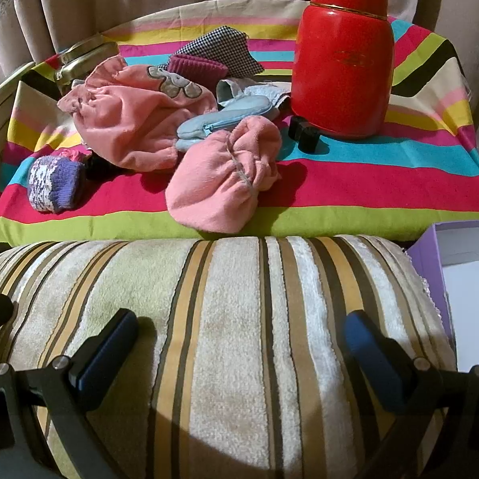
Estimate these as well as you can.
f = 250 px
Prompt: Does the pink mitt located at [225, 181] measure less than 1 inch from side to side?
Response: No

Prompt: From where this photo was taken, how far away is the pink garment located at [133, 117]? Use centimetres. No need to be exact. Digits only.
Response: 21

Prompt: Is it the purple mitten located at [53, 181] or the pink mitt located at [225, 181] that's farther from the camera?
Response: purple mitten

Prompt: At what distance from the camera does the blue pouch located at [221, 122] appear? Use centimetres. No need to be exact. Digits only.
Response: 21

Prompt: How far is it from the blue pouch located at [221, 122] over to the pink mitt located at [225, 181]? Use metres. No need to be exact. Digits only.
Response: 0.07

